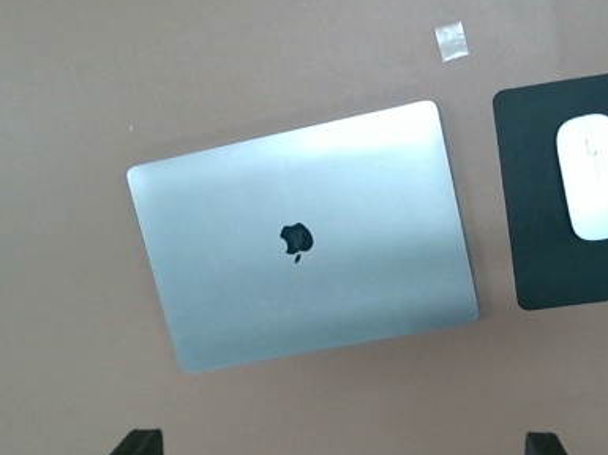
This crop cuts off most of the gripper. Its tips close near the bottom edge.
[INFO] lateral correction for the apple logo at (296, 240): left 7 centimeters
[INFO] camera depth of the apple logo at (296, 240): 58 centimeters
